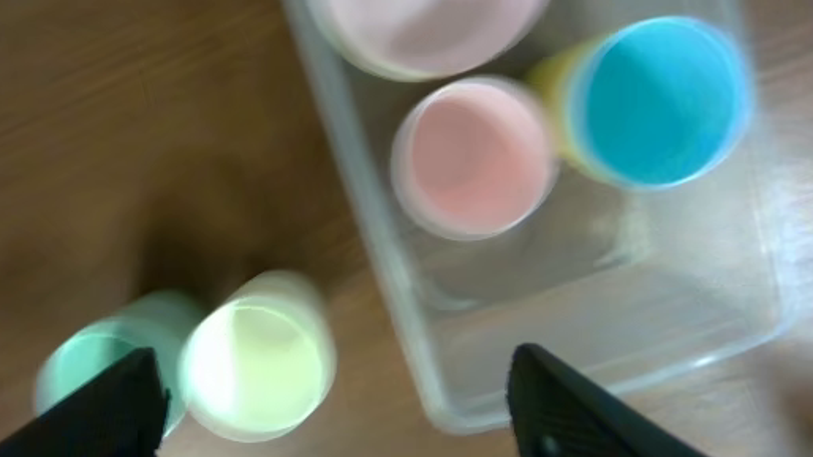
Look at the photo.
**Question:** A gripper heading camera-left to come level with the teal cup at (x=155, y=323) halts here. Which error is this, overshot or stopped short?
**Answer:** Stopped short.

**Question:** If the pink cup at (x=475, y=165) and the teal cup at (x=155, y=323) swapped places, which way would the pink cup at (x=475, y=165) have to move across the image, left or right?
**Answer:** Left.

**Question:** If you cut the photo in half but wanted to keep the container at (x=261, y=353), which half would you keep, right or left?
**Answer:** Left.

